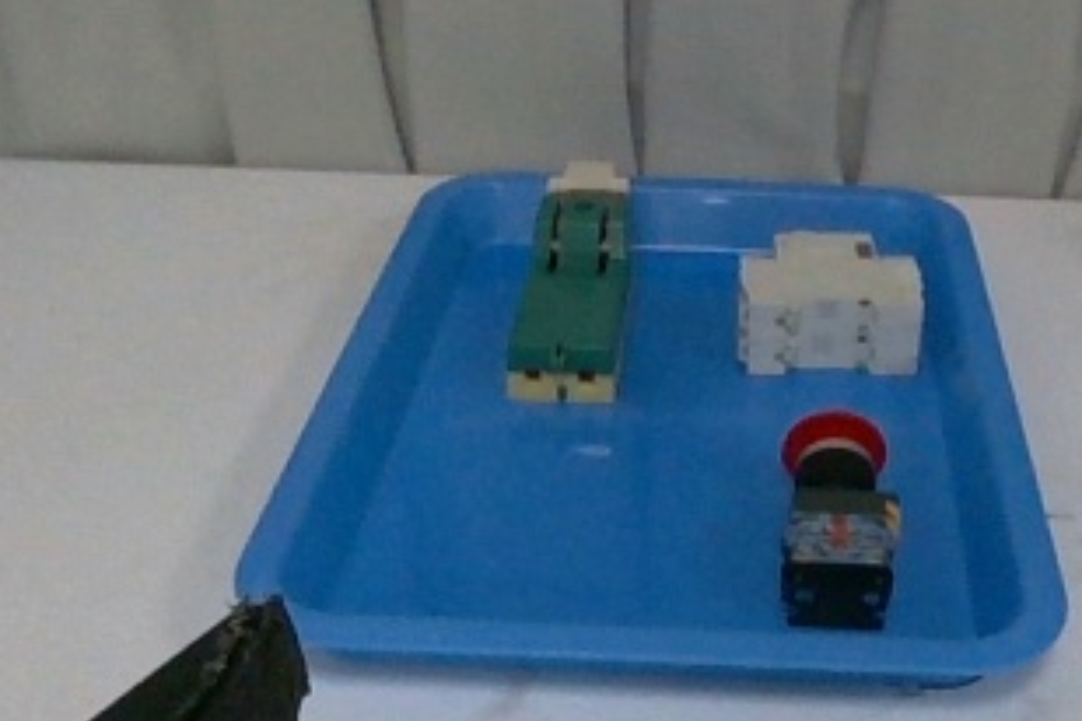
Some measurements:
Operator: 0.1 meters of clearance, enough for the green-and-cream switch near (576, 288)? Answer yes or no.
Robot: Yes
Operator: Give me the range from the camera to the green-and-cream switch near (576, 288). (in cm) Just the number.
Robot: 60.3
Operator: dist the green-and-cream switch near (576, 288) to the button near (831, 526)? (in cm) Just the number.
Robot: 18.7
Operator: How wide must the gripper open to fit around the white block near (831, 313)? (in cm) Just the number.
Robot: 7.7
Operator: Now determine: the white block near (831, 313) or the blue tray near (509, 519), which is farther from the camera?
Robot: white block
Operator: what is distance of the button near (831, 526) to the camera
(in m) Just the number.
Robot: 0.468
